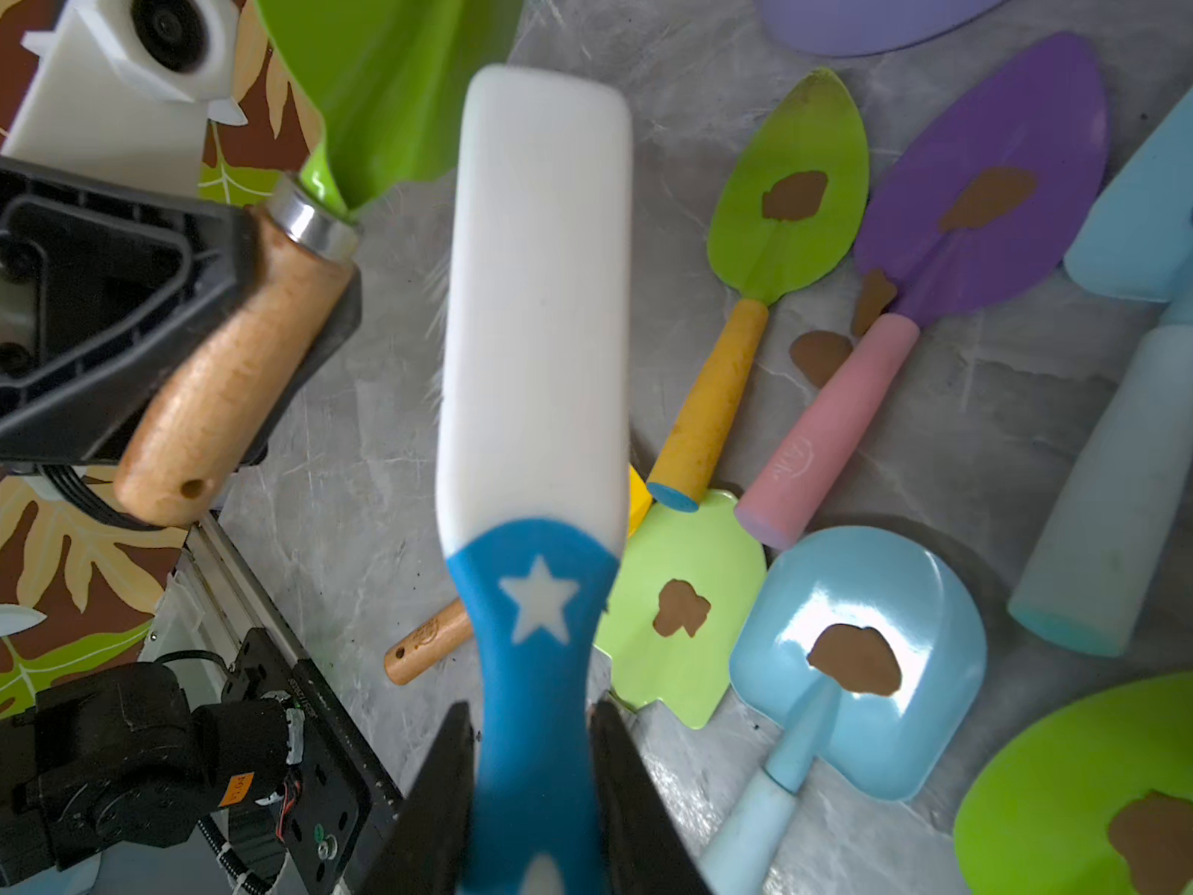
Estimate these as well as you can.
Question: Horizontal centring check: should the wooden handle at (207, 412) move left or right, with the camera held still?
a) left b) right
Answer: b

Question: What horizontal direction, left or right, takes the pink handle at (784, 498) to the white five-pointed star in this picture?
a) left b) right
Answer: a

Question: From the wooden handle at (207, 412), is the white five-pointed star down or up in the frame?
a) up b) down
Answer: b

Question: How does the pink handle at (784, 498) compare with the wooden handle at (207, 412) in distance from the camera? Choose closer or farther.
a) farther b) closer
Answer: a

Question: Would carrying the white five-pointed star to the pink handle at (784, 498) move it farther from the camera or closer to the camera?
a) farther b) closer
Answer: a

